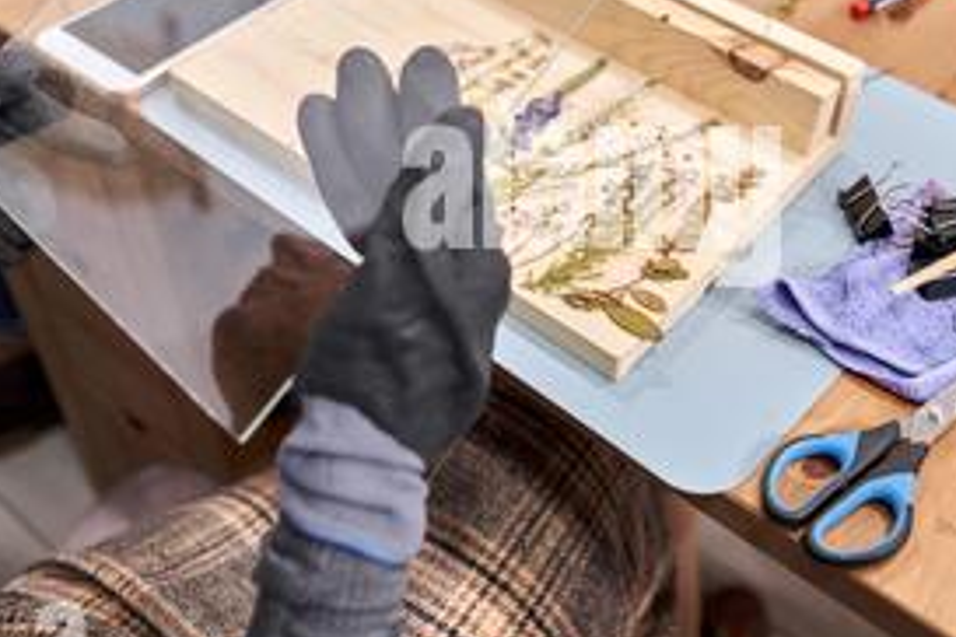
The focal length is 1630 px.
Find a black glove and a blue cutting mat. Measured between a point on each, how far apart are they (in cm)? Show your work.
Black glove: pixel (418, 306), depth ≈ 74.1 cm
Blue cutting mat: pixel (726, 337), depth ≈ 84.1 cm
Difference across the image ≈ 15.0 cm
Depth difference = 84.1 − 74.1 = 10.0 cm
Straight-line distance = √(difference across the image² + depth difference²) = √(15.0² + 10.0²) = 18.0 cm
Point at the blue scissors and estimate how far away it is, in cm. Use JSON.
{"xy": [877, 467], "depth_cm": 77.8}
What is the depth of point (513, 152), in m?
0.916
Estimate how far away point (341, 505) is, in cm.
73.3
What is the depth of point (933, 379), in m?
0.809
